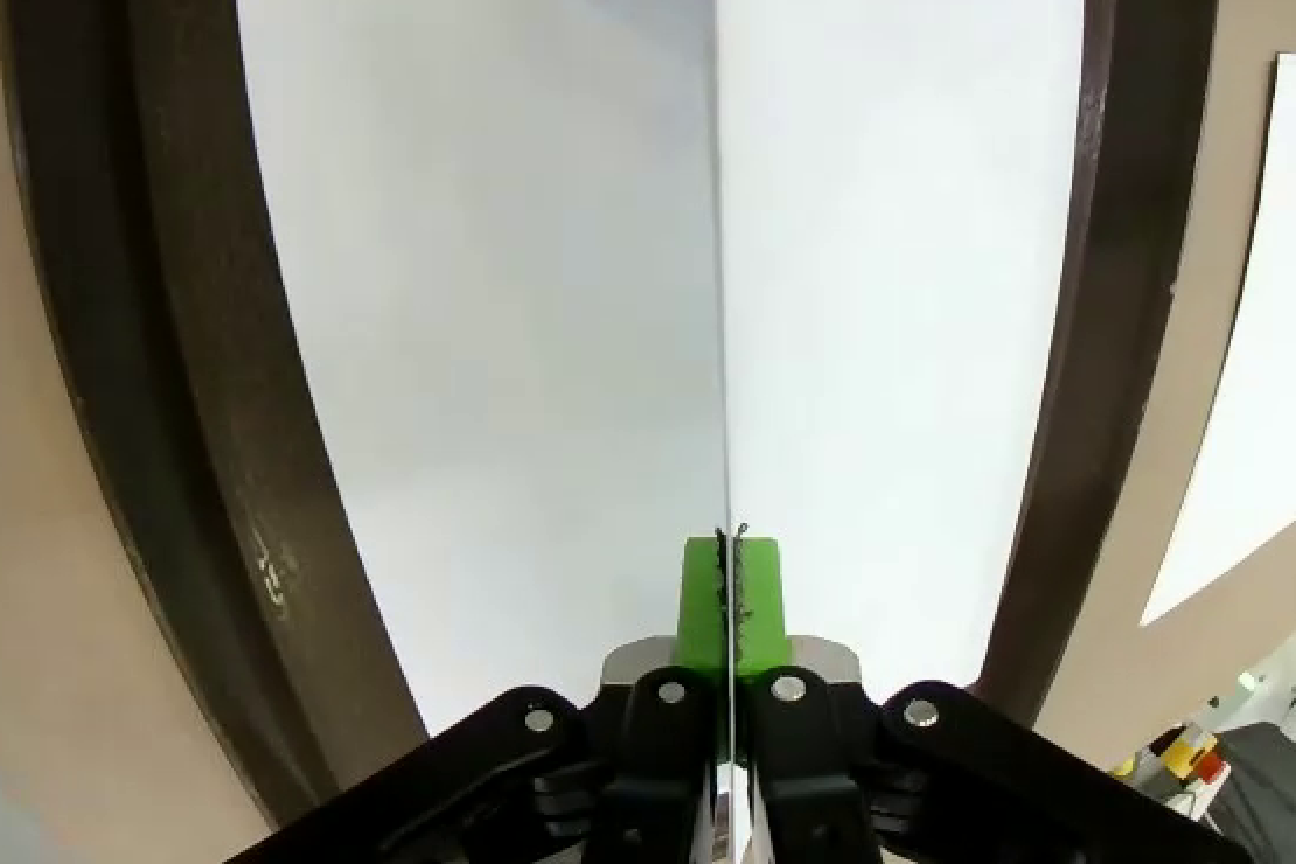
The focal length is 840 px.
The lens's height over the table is 17.4 cm.
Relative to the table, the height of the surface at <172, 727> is 0.0 cm.
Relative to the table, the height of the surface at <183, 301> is 0.0 cm.
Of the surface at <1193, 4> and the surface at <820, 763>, the surface at <820, 763> is higher.
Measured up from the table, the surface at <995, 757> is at 13.6 cm.
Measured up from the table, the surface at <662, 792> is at 12.5 cm.
